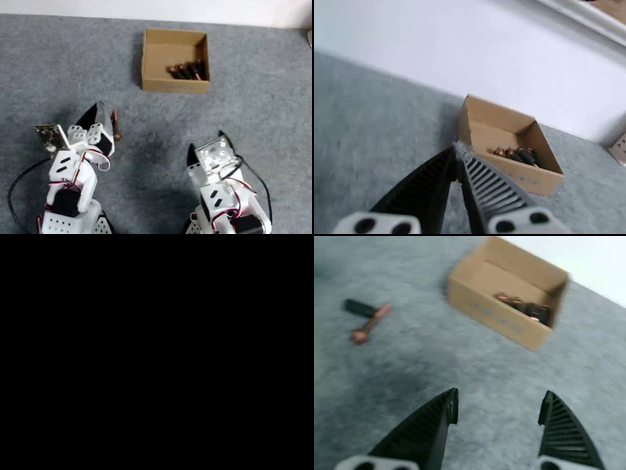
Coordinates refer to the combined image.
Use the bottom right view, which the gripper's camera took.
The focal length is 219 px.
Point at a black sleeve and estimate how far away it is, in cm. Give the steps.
Position in the image: (359, 308)
Opposite edges: (343, 303), (374, 313)
Size in the image = sqrt((374 - 343)**2 + (313 - 303)**2) = 33 px
Real size ~ 3.9 cm
Distance from the camera = focal length * real size / size in the image = 219 * 3.9 / 33 = 25.9 cm
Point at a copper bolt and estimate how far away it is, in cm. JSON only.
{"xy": [369, 325], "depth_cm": 26.8}
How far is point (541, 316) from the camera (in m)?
0.328
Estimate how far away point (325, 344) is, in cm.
24.7
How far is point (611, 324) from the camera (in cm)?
37.8
